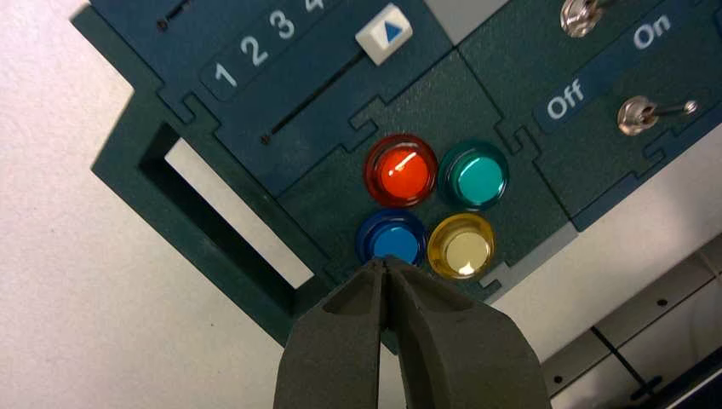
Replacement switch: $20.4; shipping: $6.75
[request] Depth to the spot at pixel (41,33), please.
[reply] The camera is separated from the spot at pixel (41,33) by 8.1 in.
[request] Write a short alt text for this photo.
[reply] A dark gripper hovers over a control board with colorful round buttons, metal switches and a slider.
[request] How far does the blue button seen at (397,244) lie from the point of view of this shot?
[reply] The range from the camera to the blue button seen at (397,244) is 6.5 in.
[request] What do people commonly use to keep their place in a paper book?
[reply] A bookmark
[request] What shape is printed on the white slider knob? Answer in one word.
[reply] Triangle
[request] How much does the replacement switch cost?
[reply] The replacement switch costs $20.4.
[request] Find the distance between the spot at pixel (95,127) and the camera.
[reply] The spot at pixel (95,127) appears at a camera distance of 8.7 in.
[request] Camera distance of the white slider seen at (384,35)?
[reply] The photo places the white slider seen at (384,35) at a depth of 5.4 in.
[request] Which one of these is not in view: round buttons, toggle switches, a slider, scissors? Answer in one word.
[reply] Scissors
